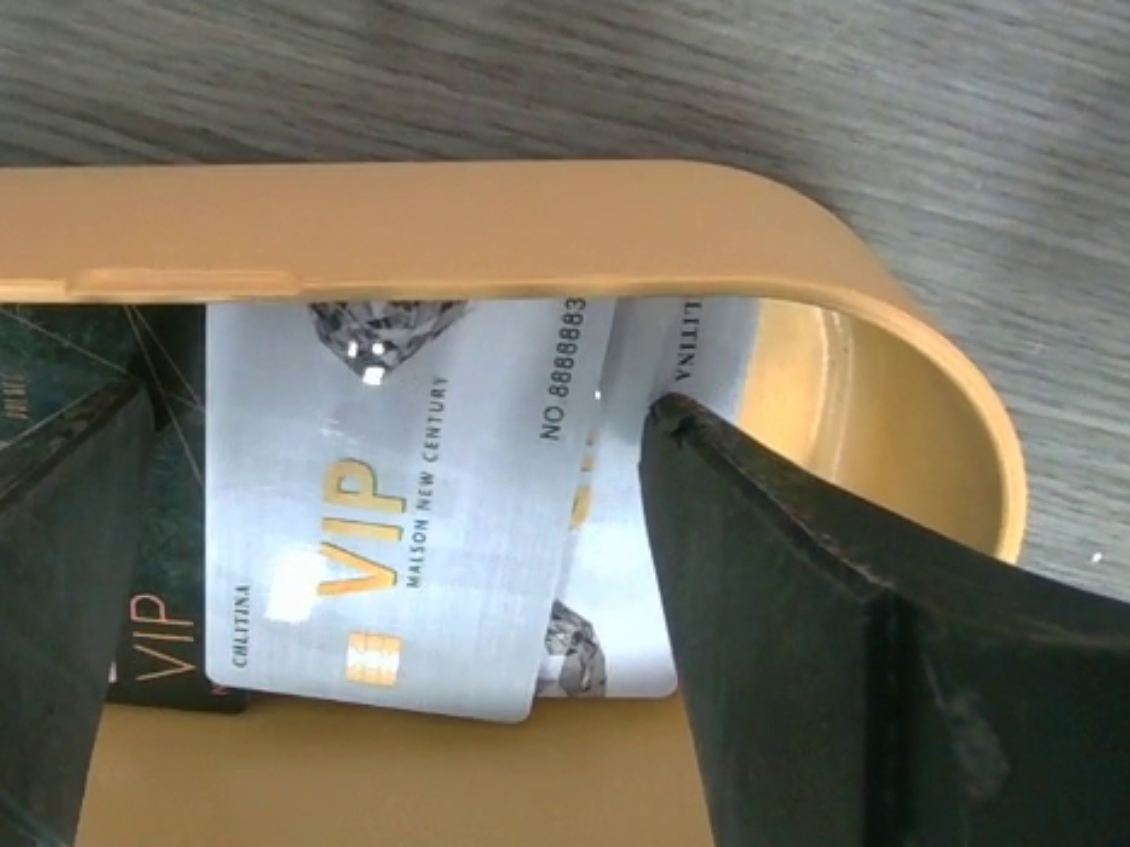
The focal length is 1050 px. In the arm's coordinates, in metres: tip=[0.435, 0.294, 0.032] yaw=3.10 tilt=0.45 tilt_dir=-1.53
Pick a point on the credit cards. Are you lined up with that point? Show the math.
Credit cards: at (417, 516)
Where the gripper would land: (393, 407)
Error right in the picture ≈ 0.004 m
Error up in the picture ≈ -0.020 m
Picture right, in the arm's axes = (cos(yaw), sin(yaw)) = (cos(3.10), sin(3.10)) = (-0.999, 0.042)
Picture up, in the arm's axes = (-sin(yaw), cos(yaw)) = (-0.042, -0.999)
Move = error right × picture right + error up × picture up = 0.004 × (-0.999, 0.042) + (-0.020) × (-0.042, -0.999) = (-0.003, 0.020) m
Goal = tip + move = (0.435, 0.294) + (-0.003, 0.020) = (0.432, 0.314) m
Distance to move = √((-0.003)² + 0.020²) = 0.02022 m
Lined up (within 0.02 m)? 0.02022 ≥ 0.02, so no
